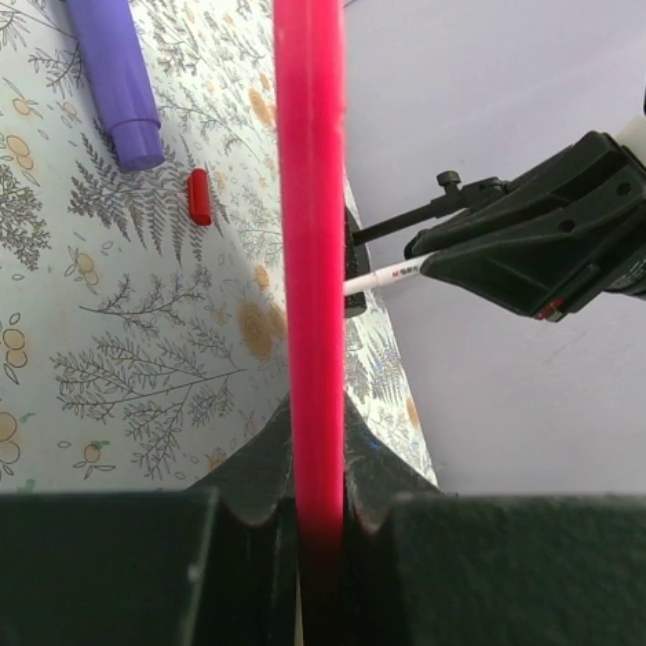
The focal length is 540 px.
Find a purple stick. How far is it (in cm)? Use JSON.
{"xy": [103, 21], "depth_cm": 29.5}
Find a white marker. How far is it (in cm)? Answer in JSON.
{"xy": [407, 269], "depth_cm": 31.8}
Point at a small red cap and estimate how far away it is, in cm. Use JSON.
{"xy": [197, 182], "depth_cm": 37.1}
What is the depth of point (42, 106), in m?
0.27
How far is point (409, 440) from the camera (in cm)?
66.5
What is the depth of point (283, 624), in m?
0.07
